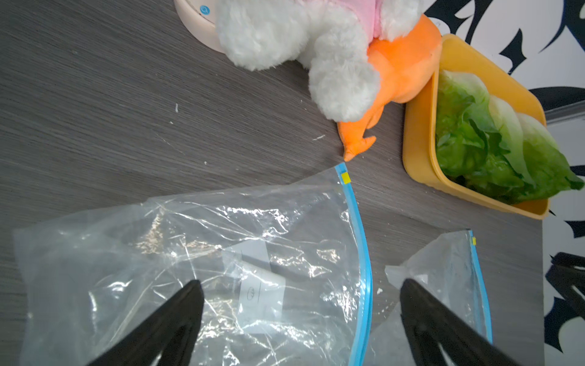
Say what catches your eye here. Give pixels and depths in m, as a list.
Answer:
- yellow tray (417,152): 0.319 m
- chinese cabbages (474,142): 0.282 m

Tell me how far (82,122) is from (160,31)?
0.127m

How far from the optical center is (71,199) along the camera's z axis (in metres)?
0.194

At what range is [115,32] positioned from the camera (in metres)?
0.223

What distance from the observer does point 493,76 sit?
1.300 feet

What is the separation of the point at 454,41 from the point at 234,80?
369 millimetres

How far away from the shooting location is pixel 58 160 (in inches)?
7.63

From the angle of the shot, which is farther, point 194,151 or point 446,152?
point 446,152

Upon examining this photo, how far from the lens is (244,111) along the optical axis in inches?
10.54

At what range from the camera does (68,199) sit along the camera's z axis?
193 mm

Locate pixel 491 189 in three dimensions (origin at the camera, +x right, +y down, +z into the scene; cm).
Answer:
(34.7, 2.4, 36.6)

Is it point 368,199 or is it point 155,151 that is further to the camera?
point 368,199

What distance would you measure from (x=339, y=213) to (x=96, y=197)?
0.914 feet

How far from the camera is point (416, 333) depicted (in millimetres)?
84

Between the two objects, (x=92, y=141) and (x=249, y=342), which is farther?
(x=249, y=342)

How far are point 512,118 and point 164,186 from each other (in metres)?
0.550

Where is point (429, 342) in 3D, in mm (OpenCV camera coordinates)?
(51, 61, 79)

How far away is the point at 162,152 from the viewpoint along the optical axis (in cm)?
22.7
